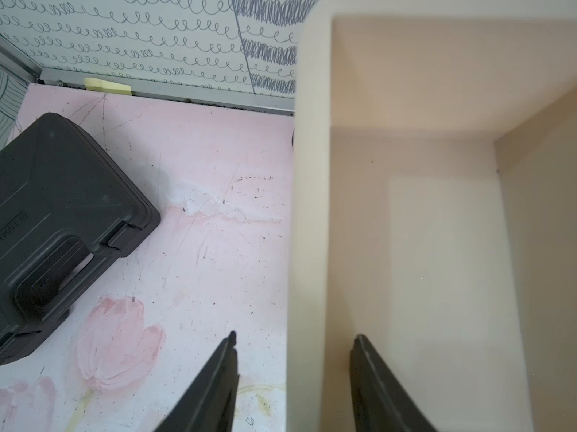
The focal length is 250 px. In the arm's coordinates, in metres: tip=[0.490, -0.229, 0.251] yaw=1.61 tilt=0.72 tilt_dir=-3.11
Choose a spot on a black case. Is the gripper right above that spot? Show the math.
Black case: at (51, 205)
Going straight down, the gripper lands at: (294, 352)
Error right in the image ≈ -0.280 m
Error up in the image ≈ 0.106 m
Image right, in the arm's axes = (cos(yaw), sin(yaw)) = (cos(1.61), sin(1.61)) = (-0.039, 0.999)
Image up, in the arm's axes = (-sin(yaw), cos(yaw)) = (-0.999, -0.039)
Move = error right · image right + error up · image up = -0.280 · (-0.039, 0.999) + 0.106 · (-0.999, -0.039) = (-0.095, -0.284) m
New position = tip + move = (0.490, -0.229) + (-0.095, -0.284) = (0.395, -0.513) m
Length of the move = √((-0.095)² + (-0.284)²) = 0.299 m
Lined up (within 0.02 m)? 0.299 ≥ 0.02, so no
